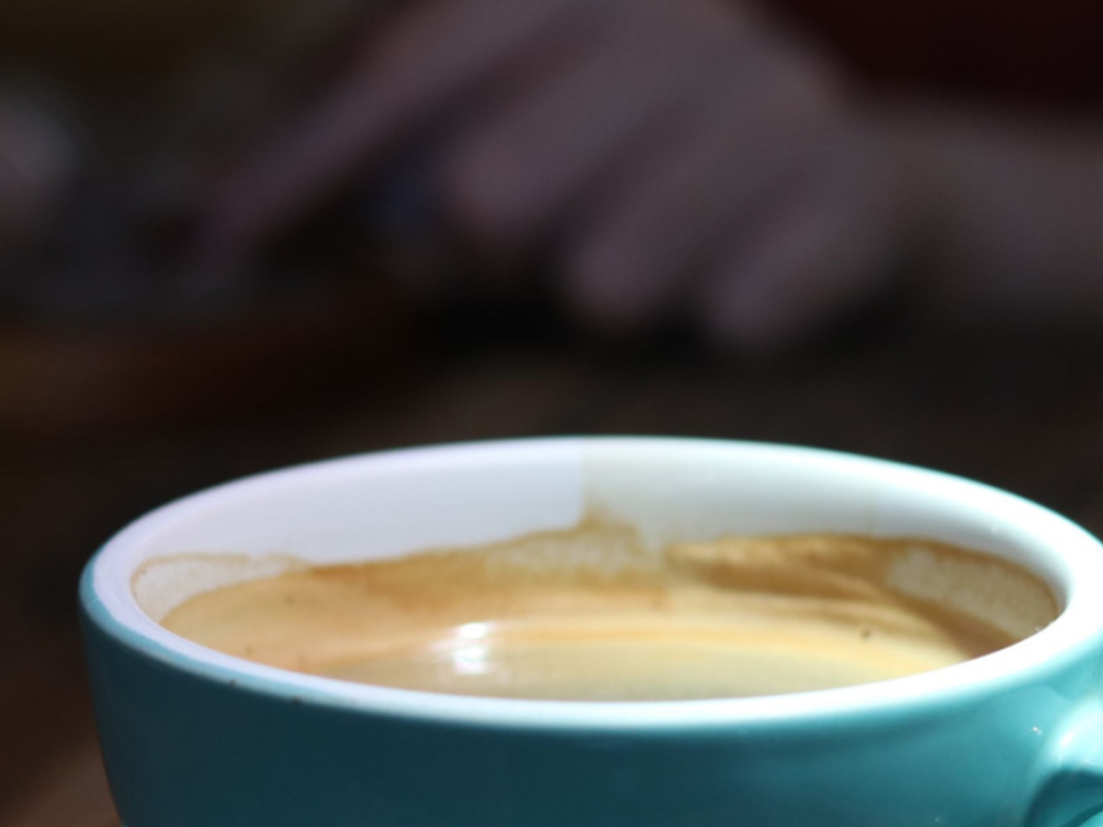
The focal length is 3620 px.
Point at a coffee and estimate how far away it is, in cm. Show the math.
Location: (629, 617)
Endpoints: (169, 625), (1052, 609)
Apparent size = sqrt((1052 - 169)^2 + (625 - 609)^2) = 883 px
Real size ≈ 10.0 cm
Distance = focal length * real size / apparent size = 3620 * 10.0 / 883 = 41.0 cm
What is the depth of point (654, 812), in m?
0.332
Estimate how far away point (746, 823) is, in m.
0.334
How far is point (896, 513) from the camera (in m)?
0.399
